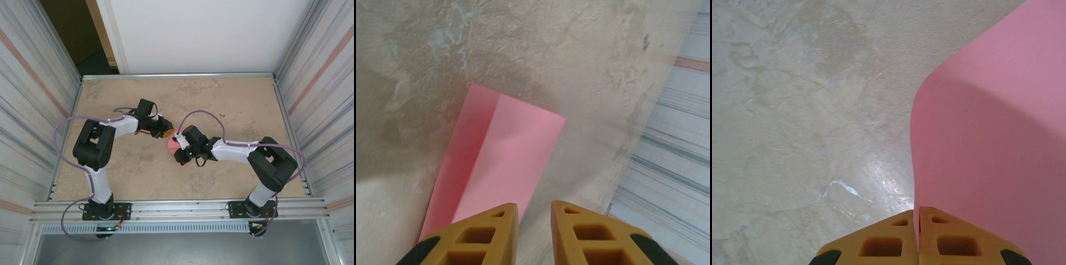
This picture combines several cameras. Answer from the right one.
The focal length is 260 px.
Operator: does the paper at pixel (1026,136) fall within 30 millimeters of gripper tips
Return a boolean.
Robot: False
